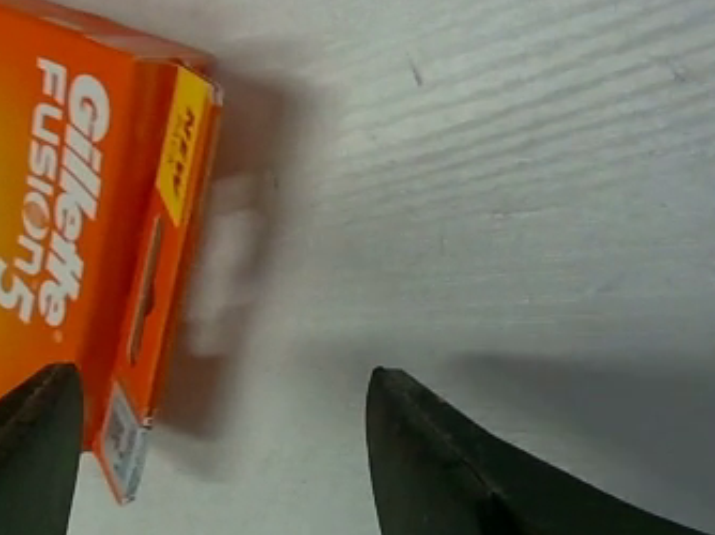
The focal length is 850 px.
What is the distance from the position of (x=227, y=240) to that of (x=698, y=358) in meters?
0.097

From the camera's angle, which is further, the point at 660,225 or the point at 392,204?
the point at 392,204

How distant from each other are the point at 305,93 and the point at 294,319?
0.159 ft

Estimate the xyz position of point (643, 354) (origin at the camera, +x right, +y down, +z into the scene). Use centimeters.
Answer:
(4.8, 1.5, 15.1)

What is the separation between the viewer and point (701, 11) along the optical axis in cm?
14.0

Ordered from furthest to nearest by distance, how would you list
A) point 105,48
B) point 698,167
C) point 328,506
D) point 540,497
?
point 328,506 → point 105,48 → point 698,167 → point 540,497

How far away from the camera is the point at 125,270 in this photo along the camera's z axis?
7.09 inches

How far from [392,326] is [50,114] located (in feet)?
0.286

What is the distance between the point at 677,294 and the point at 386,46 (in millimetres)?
69

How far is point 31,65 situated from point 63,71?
0.011m

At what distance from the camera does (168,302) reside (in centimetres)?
16.7

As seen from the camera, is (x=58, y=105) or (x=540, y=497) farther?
(x=58, y=105)

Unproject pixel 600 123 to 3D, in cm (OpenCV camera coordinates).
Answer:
(4.0, -2.4, 14.9)

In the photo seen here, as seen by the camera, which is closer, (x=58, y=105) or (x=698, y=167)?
(x=698, y=167)

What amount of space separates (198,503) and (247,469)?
20 mm

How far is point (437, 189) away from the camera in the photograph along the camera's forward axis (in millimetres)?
165

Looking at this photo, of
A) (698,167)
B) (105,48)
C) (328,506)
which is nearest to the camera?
(698,167)

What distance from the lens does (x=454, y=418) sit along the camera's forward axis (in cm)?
11.7

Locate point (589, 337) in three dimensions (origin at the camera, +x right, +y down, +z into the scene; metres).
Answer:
(0.040, 0.012, 0.155)

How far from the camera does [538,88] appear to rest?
0.153 meters

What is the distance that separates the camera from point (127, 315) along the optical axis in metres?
0.183

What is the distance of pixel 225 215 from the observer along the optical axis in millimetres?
190

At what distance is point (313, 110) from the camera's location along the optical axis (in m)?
0.175
